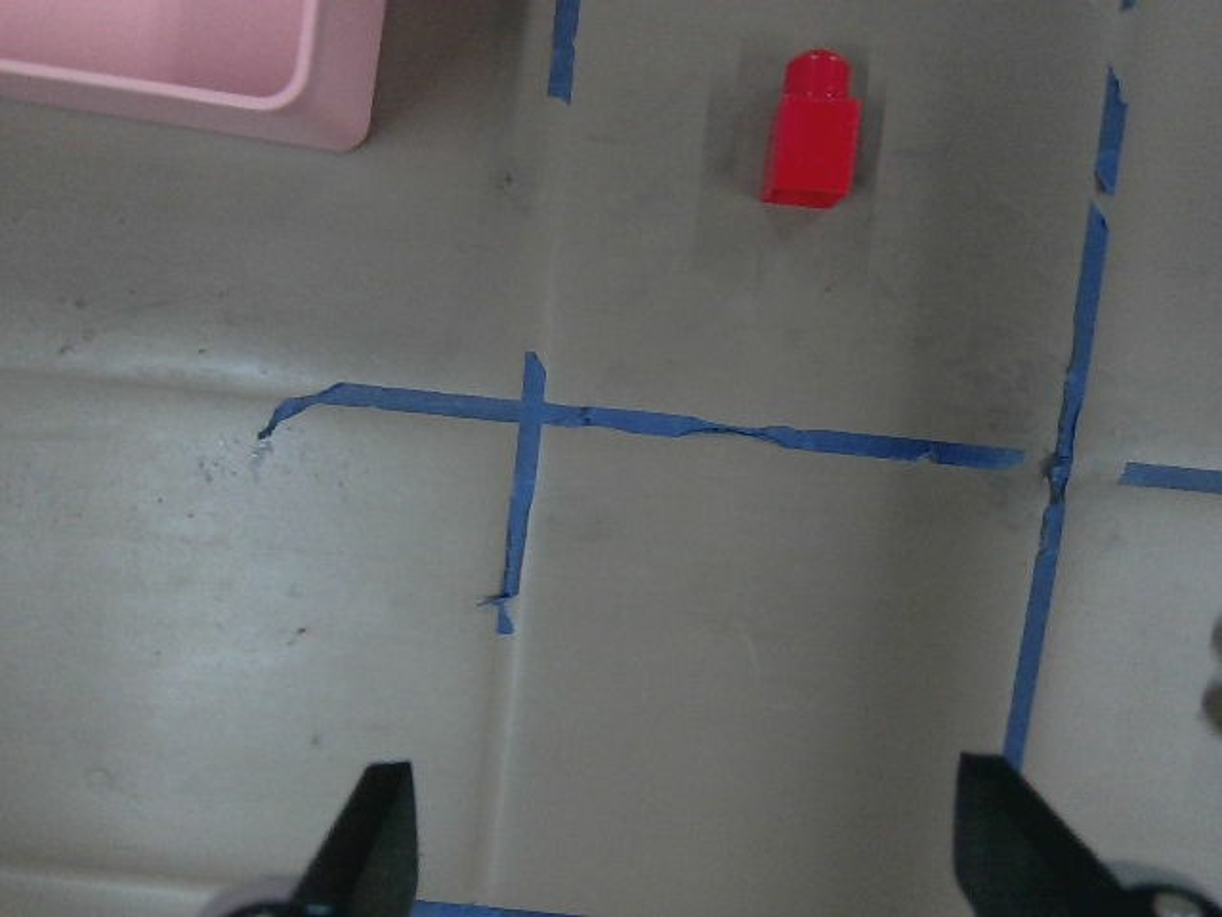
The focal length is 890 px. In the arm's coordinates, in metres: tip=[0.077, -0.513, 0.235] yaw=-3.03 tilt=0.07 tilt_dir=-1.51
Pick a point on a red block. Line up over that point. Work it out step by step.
Red block: at (812, 151)
Spot straight below the gripper: (642, 562)
Error right in the picture ≈ 0.069 m
Error up in the picture ≈ 0.167 m
Picture right, in the arm's axes = (cos(yaw), sin(yaw)) = (cos(-3.03), sin(-3.03)) = (-0.994, -0.111)
Picture up, in the arm's axes = (-sin(yaw), cos(yaw)) = (0.111, -0.994)
Move = error right · picture right + error up · picture up = 0.069 · (-0.994, -0.111) + 0.167 · (0.111, -0.994) = (-0.050, -0.174) m
New position = tip + move = (0.077, -0.513) + (-0.050, -0.174) = (0.027, -0.687) m
Distance to move = √((-0.050)² + (-0.174)²) = 0.181 m
Lined up before the move (within 0.02 m)? 0.181 ≥ 0.02, so no
